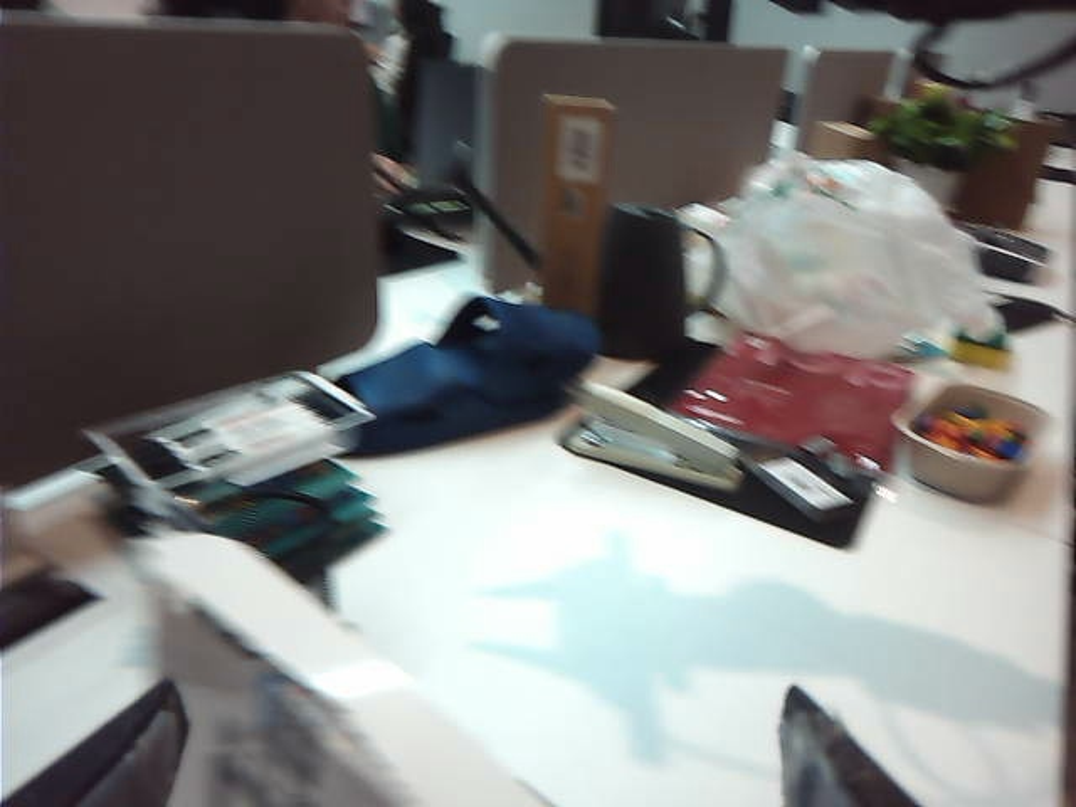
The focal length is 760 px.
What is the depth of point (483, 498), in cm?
66.0
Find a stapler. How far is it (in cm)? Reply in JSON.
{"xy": [629, 432], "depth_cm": 71.2}
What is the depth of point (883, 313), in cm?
95.1
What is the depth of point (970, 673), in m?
0.52
